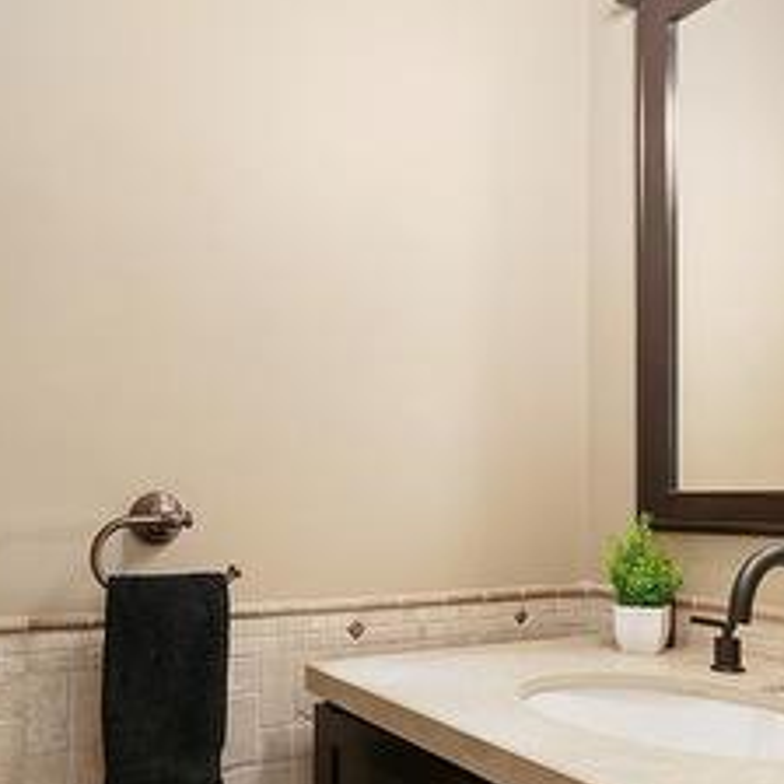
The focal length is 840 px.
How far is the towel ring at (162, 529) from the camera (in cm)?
118.2
